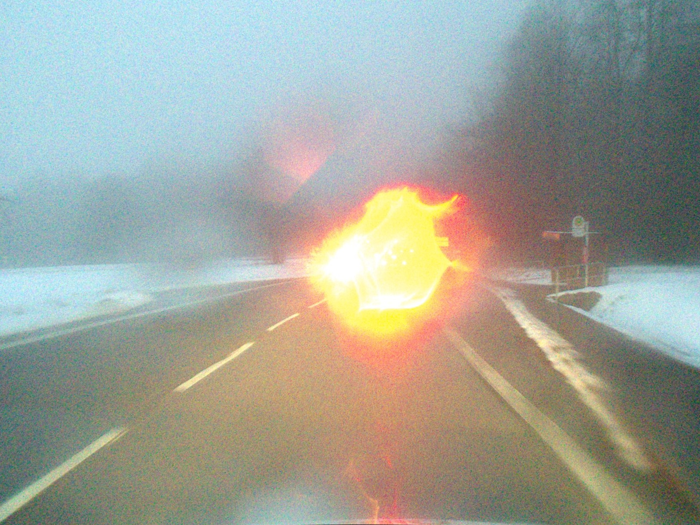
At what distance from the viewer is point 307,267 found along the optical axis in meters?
54.6

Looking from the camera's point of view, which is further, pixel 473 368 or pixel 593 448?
pixel 473 368

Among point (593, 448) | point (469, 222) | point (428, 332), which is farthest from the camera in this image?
point (469, 222)

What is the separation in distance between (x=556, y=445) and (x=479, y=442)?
2.17 ft

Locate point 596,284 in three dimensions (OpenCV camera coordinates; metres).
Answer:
(10.87, 0.90, 30.99)

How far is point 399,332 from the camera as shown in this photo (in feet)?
47.2

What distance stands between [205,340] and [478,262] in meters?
58.4

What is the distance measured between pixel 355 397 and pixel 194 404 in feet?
5.60

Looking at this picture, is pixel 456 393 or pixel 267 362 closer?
pixel 456 393

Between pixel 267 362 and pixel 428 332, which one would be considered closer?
pixel 267 362

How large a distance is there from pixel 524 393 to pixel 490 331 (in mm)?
7461

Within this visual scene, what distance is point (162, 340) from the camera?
12.0 meters

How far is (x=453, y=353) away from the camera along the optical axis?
37.5ft

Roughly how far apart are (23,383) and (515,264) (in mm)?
47829

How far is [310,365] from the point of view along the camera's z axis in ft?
31.9

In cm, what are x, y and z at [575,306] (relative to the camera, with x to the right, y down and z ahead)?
(711, 133, 2223)

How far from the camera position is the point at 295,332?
1350 centimetres

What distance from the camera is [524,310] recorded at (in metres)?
20.3

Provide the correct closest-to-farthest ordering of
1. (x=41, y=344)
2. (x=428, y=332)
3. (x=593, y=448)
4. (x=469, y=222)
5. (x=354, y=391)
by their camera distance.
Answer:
(x=593, y=448), (x=354, y=391), (x=41, y=344), (x=428, y=332), (x=469, y=222)

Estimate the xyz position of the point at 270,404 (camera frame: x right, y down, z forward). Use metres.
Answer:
(-0.80, 1.36, 7.11)

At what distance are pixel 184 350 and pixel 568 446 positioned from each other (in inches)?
257

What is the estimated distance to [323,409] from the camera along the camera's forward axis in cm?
697

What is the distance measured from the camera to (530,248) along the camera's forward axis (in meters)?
51.0
